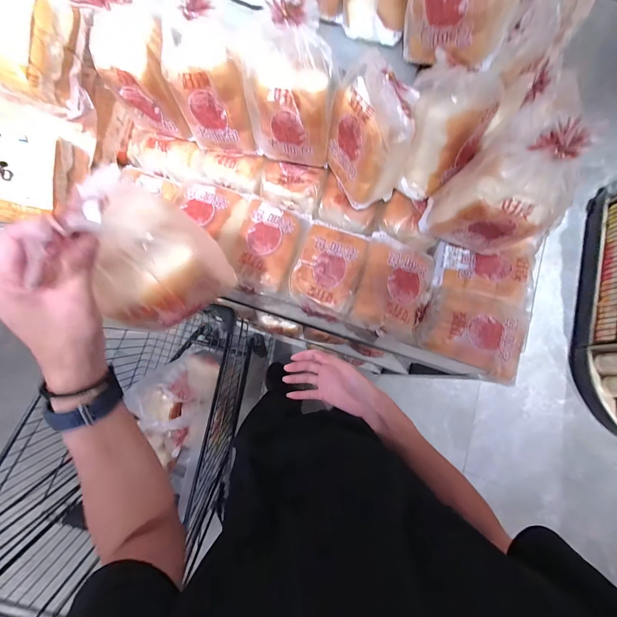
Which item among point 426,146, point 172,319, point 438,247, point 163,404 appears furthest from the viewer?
point 163,404

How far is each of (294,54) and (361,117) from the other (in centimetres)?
13.5

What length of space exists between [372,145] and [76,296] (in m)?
0.456

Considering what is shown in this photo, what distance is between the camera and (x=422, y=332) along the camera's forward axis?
21.98 inches

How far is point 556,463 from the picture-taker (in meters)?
1.456

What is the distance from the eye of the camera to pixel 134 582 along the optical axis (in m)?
0.278

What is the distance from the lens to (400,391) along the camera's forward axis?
4.831 feet

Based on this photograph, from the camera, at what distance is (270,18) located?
40.5 centimetres

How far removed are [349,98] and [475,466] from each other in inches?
66.13

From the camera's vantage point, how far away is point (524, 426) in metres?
1.471

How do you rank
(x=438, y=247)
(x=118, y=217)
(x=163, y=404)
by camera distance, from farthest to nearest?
1. (x=163, y=404)
2. (x=438, y=247)
3. (x=118, y=217)

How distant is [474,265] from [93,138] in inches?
31.76

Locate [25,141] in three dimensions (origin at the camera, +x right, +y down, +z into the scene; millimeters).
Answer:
(-464, -273, 472)

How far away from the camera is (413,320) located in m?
0.549

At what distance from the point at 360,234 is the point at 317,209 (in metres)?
0.110

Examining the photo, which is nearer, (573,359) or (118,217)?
(118,217)

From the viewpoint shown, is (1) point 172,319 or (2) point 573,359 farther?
(2) point 573,359

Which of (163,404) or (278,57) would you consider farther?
(163,404)

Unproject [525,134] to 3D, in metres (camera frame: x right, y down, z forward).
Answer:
(0.336, -0.270, 0.446)

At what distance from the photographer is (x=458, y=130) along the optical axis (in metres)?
0.478

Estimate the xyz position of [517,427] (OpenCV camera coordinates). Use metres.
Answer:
(1.066, 0.608, 1.474)

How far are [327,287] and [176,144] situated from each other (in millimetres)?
454

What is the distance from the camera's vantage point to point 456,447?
145.6cm
